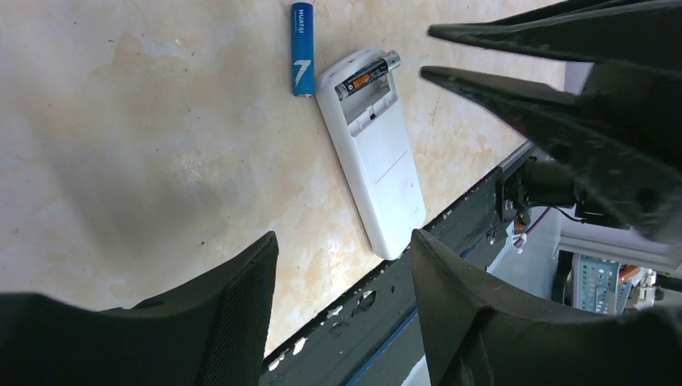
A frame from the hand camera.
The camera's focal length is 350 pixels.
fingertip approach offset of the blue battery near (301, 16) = 3.4 in
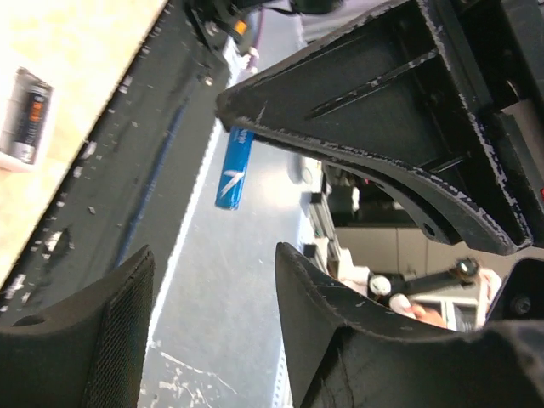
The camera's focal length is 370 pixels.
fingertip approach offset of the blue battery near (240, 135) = 1.4 in
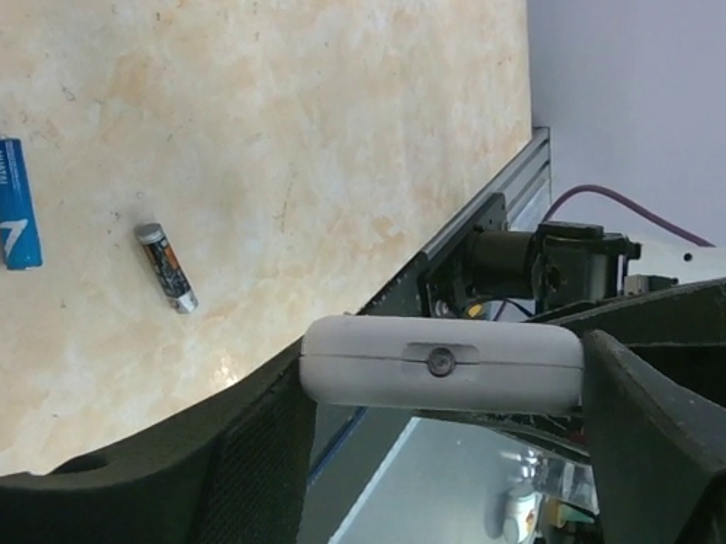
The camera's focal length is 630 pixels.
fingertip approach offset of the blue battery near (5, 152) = 2.8 in
